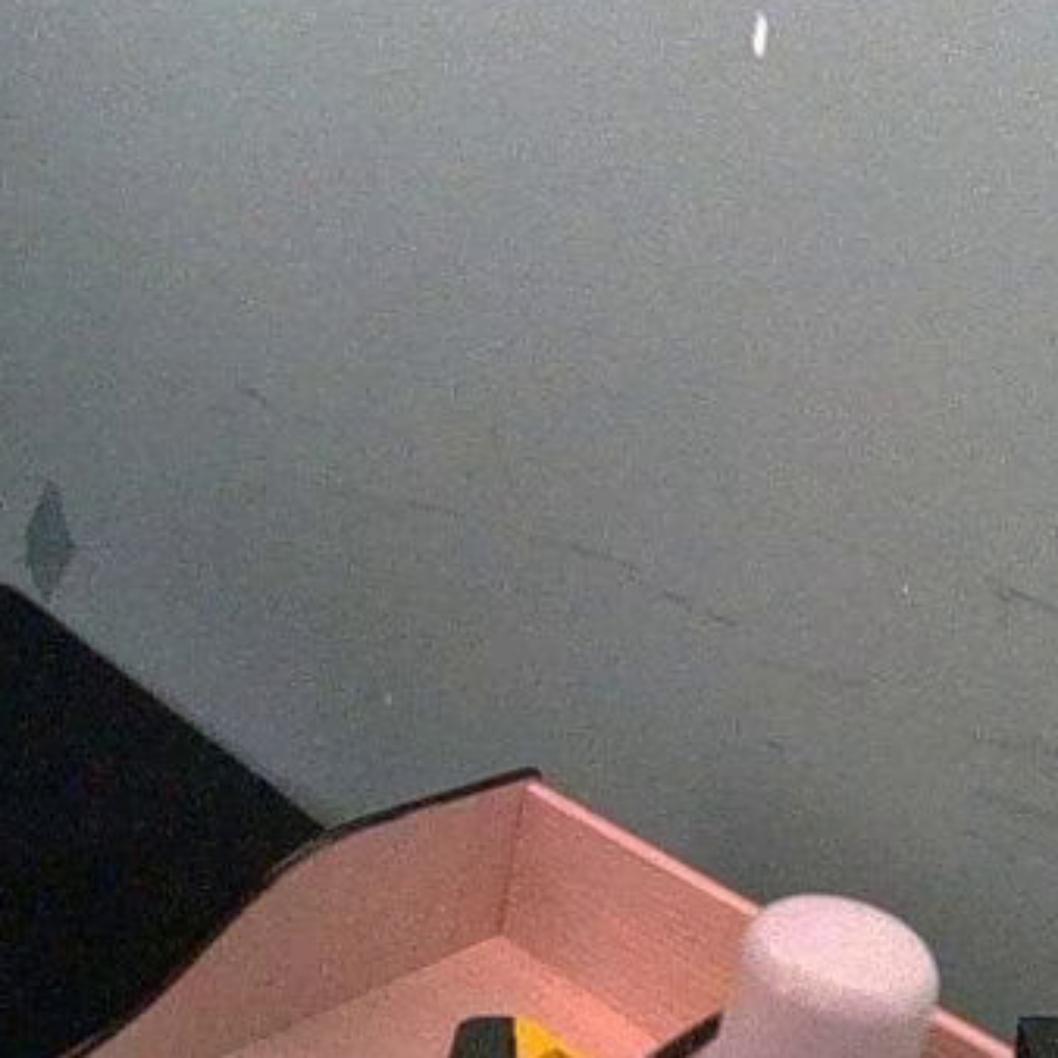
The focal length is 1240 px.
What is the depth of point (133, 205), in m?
0.625
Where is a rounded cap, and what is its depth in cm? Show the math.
Location: (837, 984)
Endpoints: (736, 985), (922, 1038)
Apparent size = √((922 - 736)² + (1038 - 985)²) = 193 px
Physical size ≈ 3.3 cm
Depth = focal length × physical size / apparent size = 1240 × 3.3 / 193 = 21.2 cm
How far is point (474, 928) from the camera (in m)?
0.377
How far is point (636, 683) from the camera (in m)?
0.454
